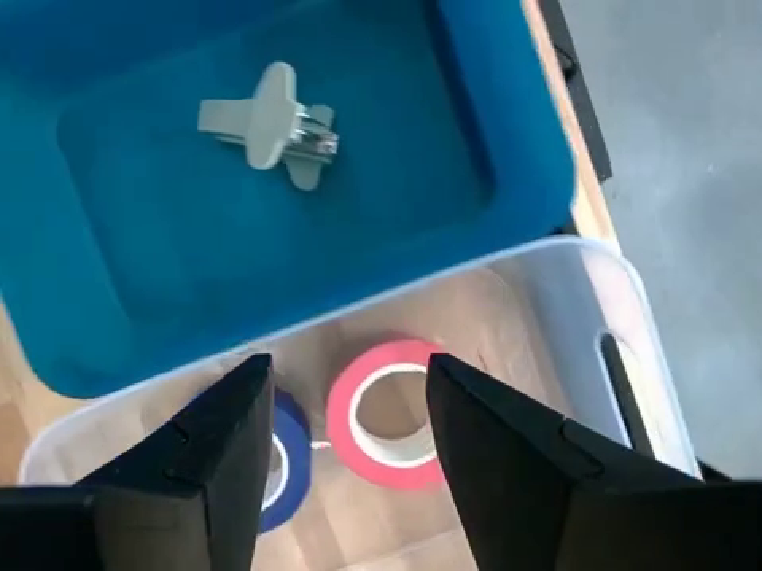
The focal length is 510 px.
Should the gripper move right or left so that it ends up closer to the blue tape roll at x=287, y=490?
left
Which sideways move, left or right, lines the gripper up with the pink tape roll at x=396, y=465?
right
